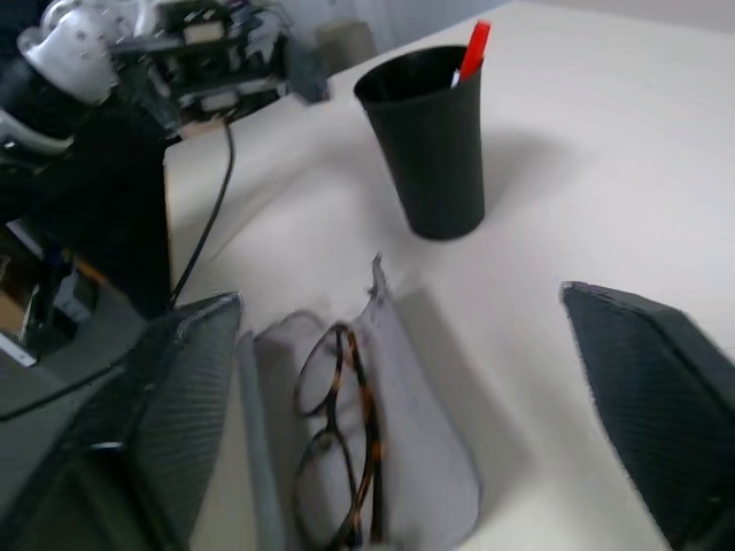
Estimate the camera's range to pixel (49, 139). Give it in centimetres. Roughly is fine. Spell it out. Answer: Thirty-two centimetres.
i need the depth for pixel (288, 479)
Give it in centimetres. Roughly is fine. Spell it out. Answer: Twenty-three centimetres.
what is the distance from camera to pixel (329, 478) minus the distance to pixel (168, 404)
Give it in centimetres. Roughly is fine. Spell it out. Answer: Sixteen centimetres.
